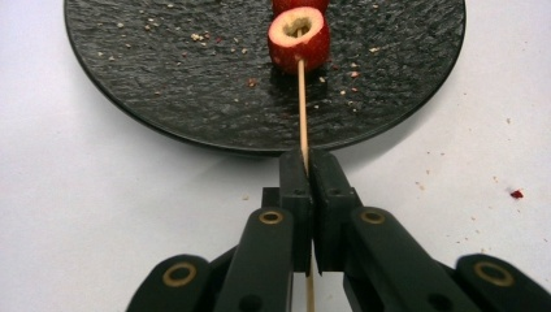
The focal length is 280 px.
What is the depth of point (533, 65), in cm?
16.6
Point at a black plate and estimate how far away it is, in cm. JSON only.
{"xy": [202, 87], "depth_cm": 13.4}
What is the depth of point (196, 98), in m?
0.130
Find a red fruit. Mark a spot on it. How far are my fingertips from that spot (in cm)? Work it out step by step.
Where the fingertips would meet: pixel (299, 174), depth ~ 11.4 cm
Red fruit: pixel (291, 48), depth ~ 13.1 cm
Forward = object depth - fingertip depth = 13.1 - 11.4 = 1.7 cm
Right of the fingertips ~ -0.2 cm
Down from the fingertips ~ -5.7 cm
Straight-line distance = sqrt(forward**2 + right**2 + down**2) = sqrt(1.7**2 + (-0.2)**2 + (-5.7)**2) = 6.0 cm
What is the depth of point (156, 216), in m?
0.124
